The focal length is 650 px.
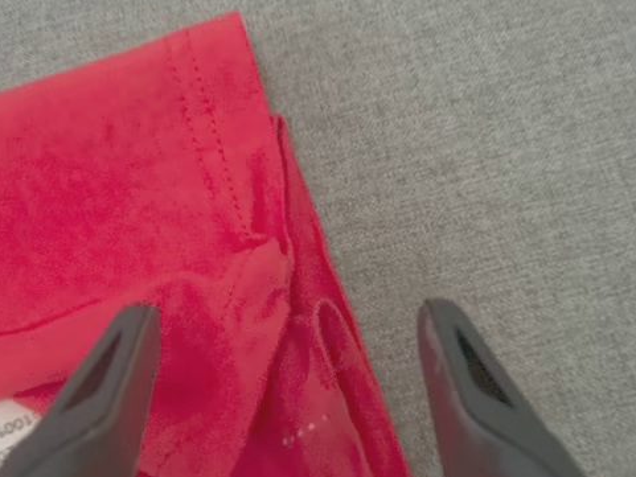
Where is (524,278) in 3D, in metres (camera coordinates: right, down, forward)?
(0.044, 0.008, 0.139)

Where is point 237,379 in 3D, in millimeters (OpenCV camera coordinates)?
(-16, 28, 126)

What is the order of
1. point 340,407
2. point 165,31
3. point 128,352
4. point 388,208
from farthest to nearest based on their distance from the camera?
point 165,31
point 388,208
point 340,407
point 128,352

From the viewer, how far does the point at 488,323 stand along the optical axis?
13.7 centimetres

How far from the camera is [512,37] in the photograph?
15.9 cm

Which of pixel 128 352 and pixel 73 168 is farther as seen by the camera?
pixel 73 168

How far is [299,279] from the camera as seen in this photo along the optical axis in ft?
0.465

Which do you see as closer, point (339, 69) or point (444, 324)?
point (444, 324)

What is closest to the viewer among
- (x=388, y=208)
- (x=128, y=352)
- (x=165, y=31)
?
(x=128, y=352)

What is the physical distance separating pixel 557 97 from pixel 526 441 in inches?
3.86

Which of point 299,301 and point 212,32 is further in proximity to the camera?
point 212,32

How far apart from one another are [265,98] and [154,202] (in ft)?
0.116

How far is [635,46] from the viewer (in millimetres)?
154

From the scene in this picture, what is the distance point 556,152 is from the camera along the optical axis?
147 millimetres

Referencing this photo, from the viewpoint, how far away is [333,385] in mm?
130

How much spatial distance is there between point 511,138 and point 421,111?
0.021 metres

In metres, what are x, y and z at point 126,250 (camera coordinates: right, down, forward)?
(-0.044, 0.003, 0.149)

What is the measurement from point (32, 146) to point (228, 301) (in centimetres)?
6.4

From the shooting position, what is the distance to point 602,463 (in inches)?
4.94

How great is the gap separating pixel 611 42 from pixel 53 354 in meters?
0.145

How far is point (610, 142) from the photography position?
146 millimetres

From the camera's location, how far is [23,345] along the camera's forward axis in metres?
0.142

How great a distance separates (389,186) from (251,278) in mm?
39
